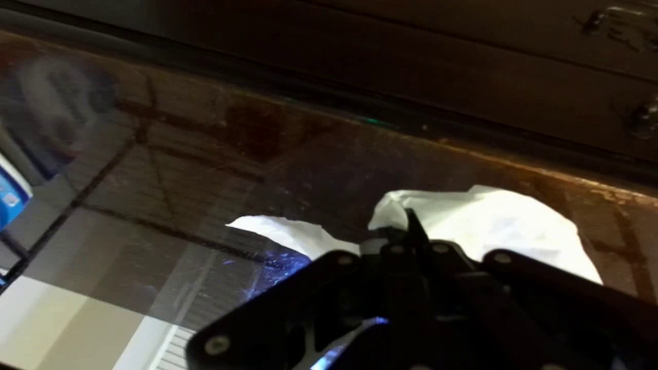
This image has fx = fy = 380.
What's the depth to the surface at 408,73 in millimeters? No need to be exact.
201

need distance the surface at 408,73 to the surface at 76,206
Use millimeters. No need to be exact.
351

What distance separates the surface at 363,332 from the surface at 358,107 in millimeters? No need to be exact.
134

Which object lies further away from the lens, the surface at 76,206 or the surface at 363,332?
surface at 76,206

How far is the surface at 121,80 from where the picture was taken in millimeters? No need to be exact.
223

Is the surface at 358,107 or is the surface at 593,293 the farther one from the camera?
surface at 358,107

